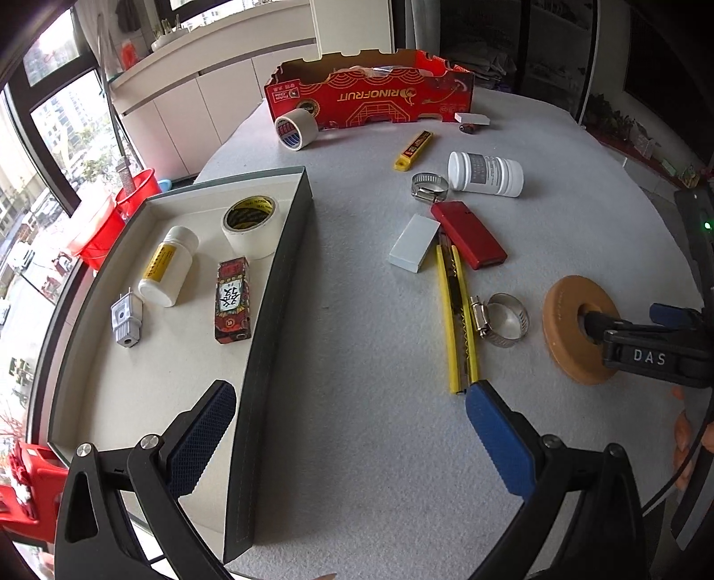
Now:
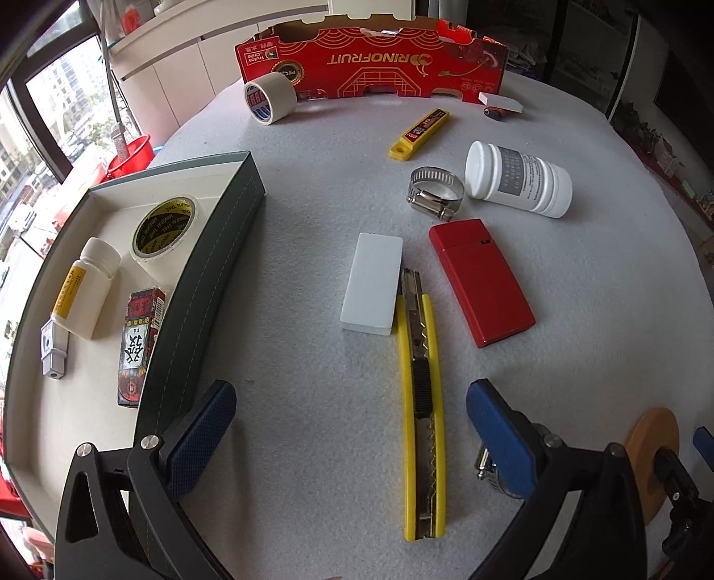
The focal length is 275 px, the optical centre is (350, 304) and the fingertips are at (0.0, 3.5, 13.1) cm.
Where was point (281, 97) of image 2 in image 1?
[307, 127]
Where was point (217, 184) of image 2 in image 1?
[287, 188]
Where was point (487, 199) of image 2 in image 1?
[464, 190]
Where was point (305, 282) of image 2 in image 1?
[353, 247]
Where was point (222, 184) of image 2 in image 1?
[292, 187]
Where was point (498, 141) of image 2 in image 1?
[470, 149]
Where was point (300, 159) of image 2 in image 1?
[331, 173]
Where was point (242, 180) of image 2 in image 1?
[303, 185]
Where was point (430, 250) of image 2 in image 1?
[434, 218]
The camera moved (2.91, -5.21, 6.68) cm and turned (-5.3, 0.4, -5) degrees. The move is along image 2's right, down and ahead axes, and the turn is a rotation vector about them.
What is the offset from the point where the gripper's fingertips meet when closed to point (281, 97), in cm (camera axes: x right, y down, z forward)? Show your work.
Same point in image 1: (307, 127)
Lens distortion: too large to triangulate
Depth by eye ≈ 19.0 cm
Right of the camera ≈ -6.2 cm
Down from the camera ≈ -18.8 cm
Offset = (right, down, depth) − fingertips = (-6.2, -18.8, 19.0) − (0.0, 3.5, 13.1) = (-6.2, -22.3, 5.9) cm
Between the fingers? no
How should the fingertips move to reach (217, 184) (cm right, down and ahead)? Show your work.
Same point in image 1: (287, 188)
Lens distortion: too large to triangulate
Depth by eye ≈ 15.9 cm
Right of the camera ≈ -9.1 cm
Down from the camera ≈ -8.2 cm
Offset = (right, down, depth) − fingertips = (-9.1, -8.2, 15.9) − (0.0, 3.5, 13.1) = (-9.1, -11.7, 2.8) cm
Between the fingers? no
